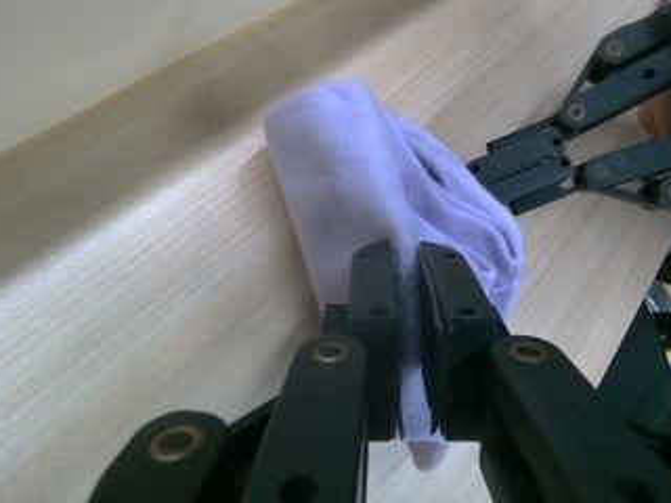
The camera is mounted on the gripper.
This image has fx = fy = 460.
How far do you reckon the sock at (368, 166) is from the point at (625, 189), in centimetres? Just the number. 10.2
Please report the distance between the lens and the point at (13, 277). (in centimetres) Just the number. 11.3
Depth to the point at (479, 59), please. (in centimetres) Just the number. 19.1
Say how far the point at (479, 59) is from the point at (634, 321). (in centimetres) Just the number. 20.1
